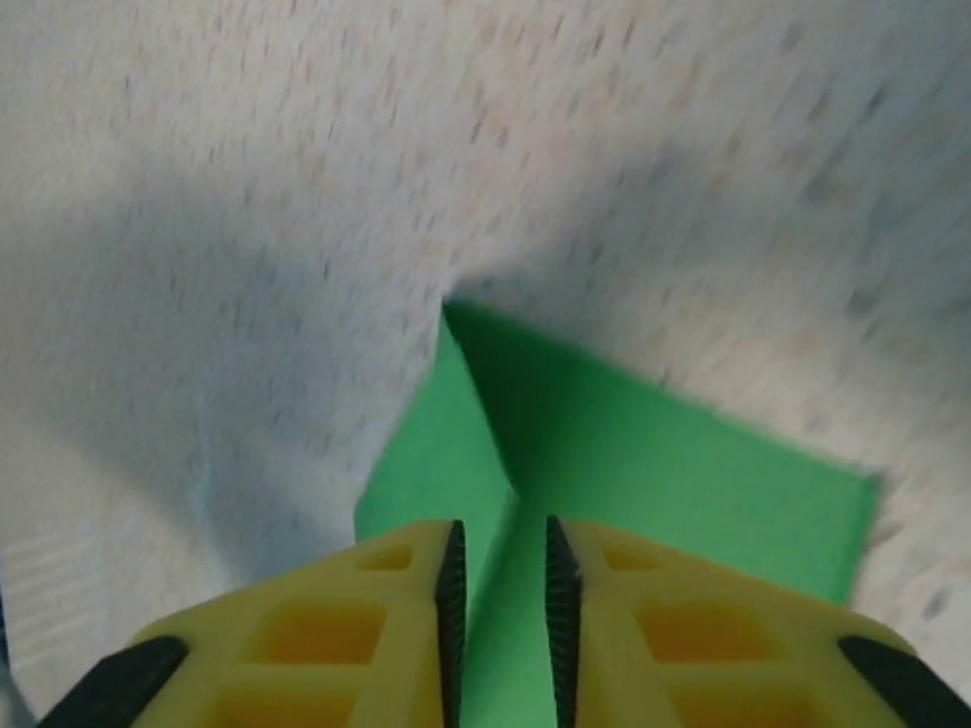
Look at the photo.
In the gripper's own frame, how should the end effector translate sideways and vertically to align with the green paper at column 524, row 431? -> Right by 0.004m, down by 0.028m.
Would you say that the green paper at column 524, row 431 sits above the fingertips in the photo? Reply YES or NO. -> YES.
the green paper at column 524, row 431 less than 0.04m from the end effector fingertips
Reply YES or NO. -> NO.
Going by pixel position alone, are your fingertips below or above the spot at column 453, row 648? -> Above.
